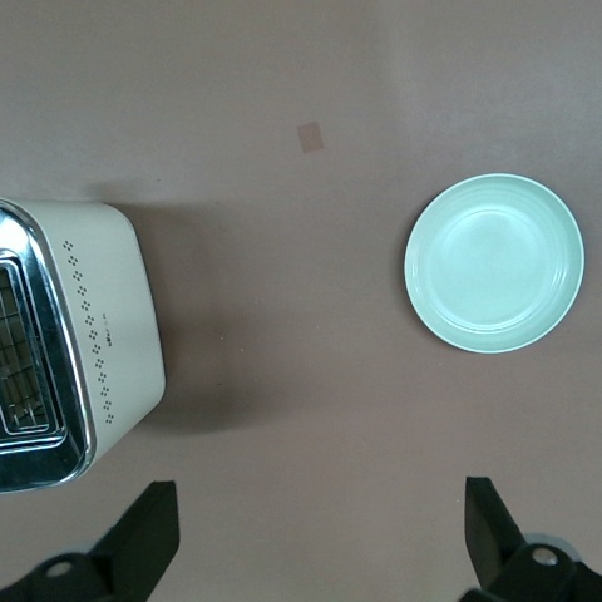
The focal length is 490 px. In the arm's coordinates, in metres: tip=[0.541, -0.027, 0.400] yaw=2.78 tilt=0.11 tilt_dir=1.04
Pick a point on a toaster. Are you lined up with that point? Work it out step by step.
Toaster: at (107, 339)
Where the gripper would land: (352, 292)
Offset right in the picture ≈ -0.222 m
Offset up in the picture ≈ -0.016 m
Picture right, in the arm's axes = (cos(yaw), sin(yaw)) = (cos(2.78), sin(2.78)) = (-0.935, 0.354)
Picture up, in the arm's axes = (-sin(yaw), cos(yaw)) = (-0.354, -0.935)
Move = offset right · picture right + offset up · picture up = -0.222 · (-0.935, 0.354) + (-0.016) · (-0.354, -0.935) = (0.213, -0.064) m
Goal = tip + move = (0.541, -0.027) + (0.213, -0.064) = (0.754, -0.091) m
Distance to move = √(0.213² + (-0.064)²) = 0.222 m
Lined up (within 0.02 m)? 0.222 ≥ 0.02, so no
